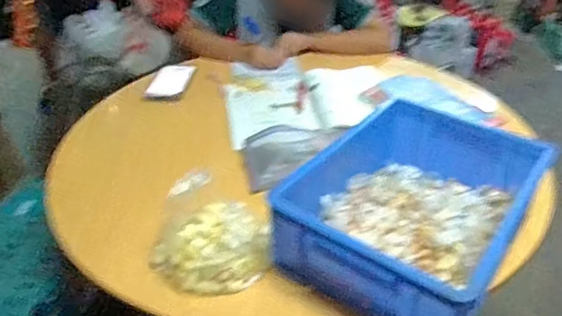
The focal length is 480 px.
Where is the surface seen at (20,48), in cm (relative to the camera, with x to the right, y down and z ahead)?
(-84.1, -35.5, 167.2)

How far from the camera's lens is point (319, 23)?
4.236ft

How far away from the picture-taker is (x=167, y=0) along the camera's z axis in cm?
172.3

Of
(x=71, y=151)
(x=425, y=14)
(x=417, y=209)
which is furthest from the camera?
(x=425, y=14)

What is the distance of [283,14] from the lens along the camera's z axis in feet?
4.024

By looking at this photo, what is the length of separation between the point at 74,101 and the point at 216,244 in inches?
42.03

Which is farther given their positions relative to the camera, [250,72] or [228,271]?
[250,72]

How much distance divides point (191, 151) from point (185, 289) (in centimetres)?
51.1

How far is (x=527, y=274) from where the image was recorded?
133.9 centimetres

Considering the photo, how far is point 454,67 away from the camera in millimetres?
2581

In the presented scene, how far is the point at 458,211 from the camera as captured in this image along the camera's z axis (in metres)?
0.723

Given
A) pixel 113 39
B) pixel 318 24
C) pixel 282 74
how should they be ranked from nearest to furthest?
pixel 282 74 < pixel 318 24 < pixel 113 39

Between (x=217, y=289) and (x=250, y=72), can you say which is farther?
(x=250, y=72)

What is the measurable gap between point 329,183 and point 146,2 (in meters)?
1.277

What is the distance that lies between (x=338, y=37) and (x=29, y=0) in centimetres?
108.4

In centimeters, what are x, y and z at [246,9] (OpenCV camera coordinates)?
(-8.4, -37.3, 123.3)

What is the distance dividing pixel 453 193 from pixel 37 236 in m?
0.761

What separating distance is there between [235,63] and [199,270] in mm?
682

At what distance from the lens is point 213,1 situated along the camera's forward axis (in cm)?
127.8

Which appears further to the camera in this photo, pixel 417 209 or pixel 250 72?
pixel 250 72

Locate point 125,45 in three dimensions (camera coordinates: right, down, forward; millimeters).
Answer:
(-502, -365, 1639)

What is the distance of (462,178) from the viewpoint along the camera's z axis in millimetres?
778

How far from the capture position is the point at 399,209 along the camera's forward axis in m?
0.713
